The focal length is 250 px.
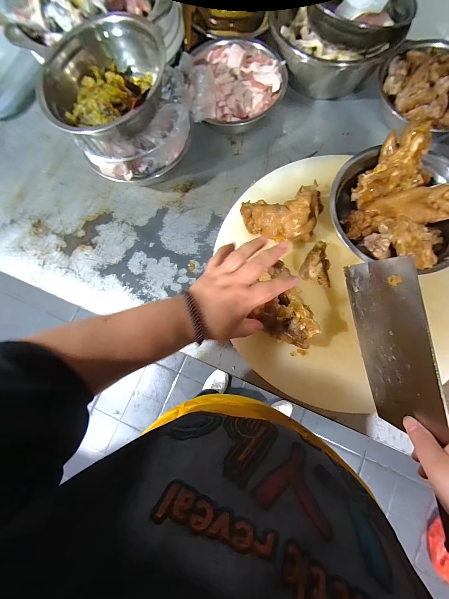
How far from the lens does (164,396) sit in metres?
1.18

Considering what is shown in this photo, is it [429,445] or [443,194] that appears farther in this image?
[443,194]

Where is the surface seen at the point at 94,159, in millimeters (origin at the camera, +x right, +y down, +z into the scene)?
(-213, -231, 434)

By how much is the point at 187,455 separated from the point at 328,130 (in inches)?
23.98

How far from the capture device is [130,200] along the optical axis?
50.4 centimetres

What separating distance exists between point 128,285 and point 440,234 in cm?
51.1

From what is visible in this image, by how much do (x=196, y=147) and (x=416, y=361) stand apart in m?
0.53

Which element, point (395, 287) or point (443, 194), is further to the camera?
point (443, 194)

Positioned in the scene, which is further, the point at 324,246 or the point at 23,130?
the point at 23,130

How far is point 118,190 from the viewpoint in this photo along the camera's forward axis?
507mm

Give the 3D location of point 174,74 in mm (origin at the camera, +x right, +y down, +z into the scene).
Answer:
(-78, -357, 414)

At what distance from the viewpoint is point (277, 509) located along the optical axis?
0.18 meters

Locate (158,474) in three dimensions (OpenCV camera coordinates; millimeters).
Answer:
(-46, 123, 180)

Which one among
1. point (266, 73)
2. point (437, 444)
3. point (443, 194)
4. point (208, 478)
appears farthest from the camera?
point (266, 73)

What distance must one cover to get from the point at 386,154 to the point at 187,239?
343mm

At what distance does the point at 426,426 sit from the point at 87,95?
63.2 cm

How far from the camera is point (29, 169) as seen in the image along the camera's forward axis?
1.735 ft

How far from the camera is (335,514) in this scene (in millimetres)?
197

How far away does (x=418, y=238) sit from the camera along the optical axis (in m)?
0.33

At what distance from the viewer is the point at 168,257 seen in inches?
18.75

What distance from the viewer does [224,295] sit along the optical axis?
0.937ft

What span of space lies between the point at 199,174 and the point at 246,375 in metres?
0.40

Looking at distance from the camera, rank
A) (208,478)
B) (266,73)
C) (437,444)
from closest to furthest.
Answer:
(208,478)
(437,444)
(266,73)
